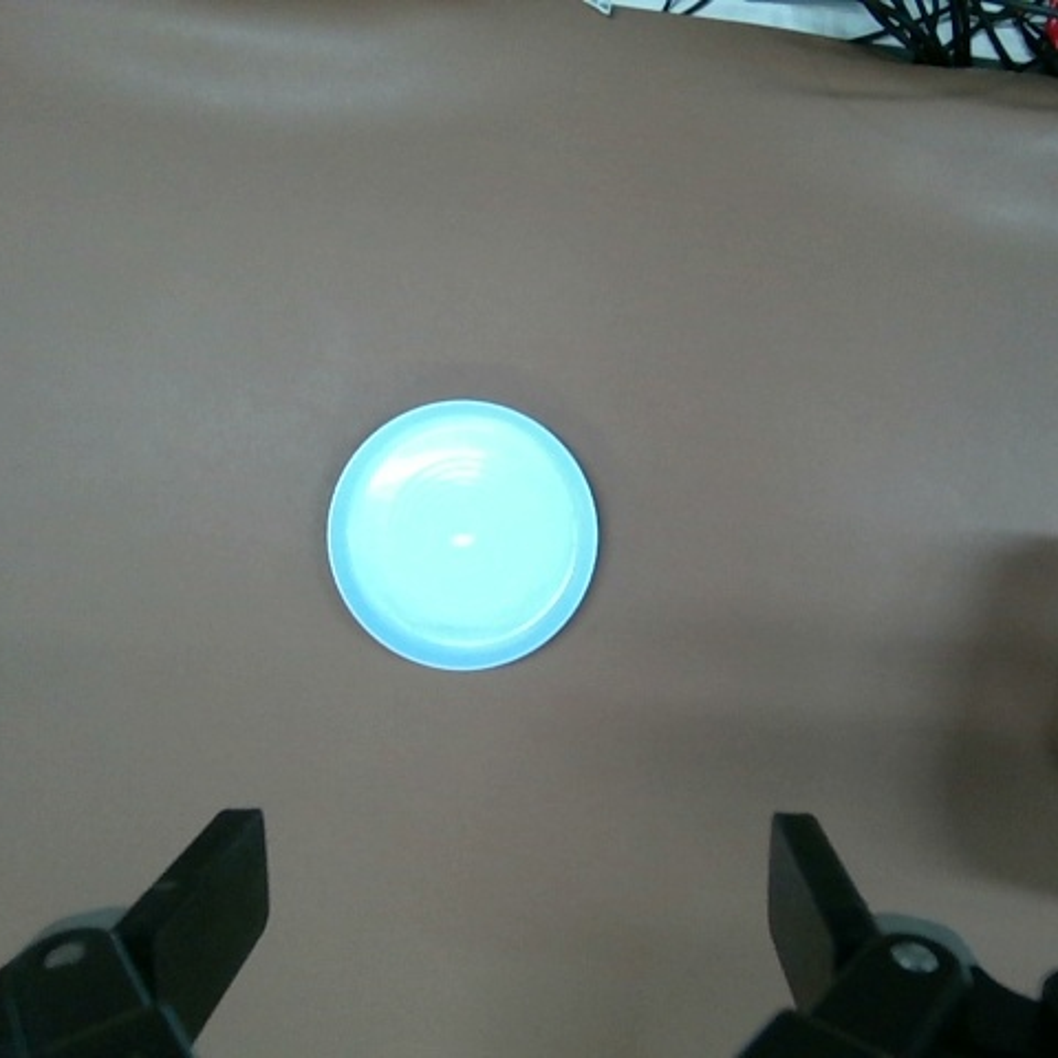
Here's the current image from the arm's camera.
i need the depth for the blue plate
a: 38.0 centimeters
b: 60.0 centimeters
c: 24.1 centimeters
b
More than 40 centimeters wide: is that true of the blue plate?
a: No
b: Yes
a
